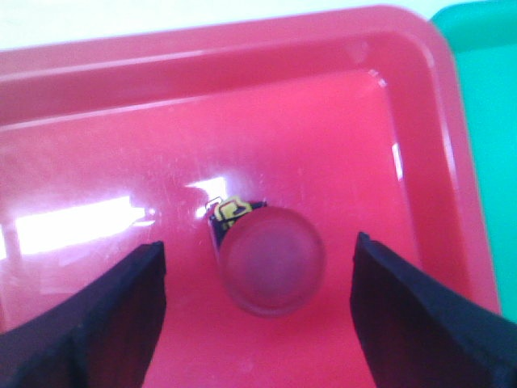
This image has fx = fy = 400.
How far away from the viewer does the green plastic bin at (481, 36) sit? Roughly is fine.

9 inches

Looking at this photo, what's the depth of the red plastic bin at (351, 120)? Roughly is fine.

9 inches

